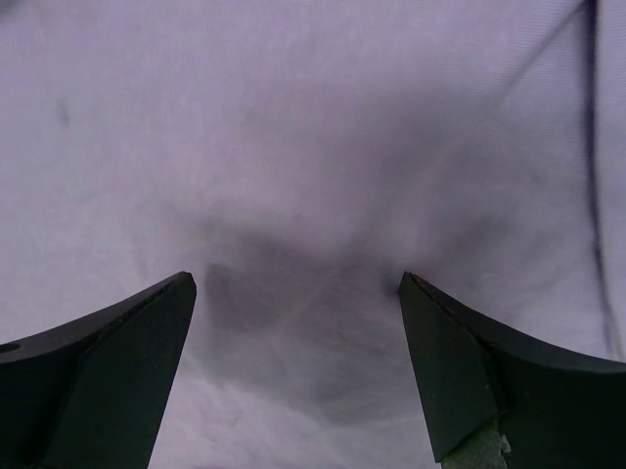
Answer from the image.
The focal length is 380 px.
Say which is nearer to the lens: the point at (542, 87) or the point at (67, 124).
the point at (542, 87)
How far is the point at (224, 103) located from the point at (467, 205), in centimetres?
9.3 cm
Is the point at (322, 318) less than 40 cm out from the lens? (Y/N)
Y
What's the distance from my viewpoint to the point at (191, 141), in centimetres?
14.3 cm
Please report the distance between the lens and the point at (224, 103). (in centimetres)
13.5 cm
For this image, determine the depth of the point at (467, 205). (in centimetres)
13.3 cm
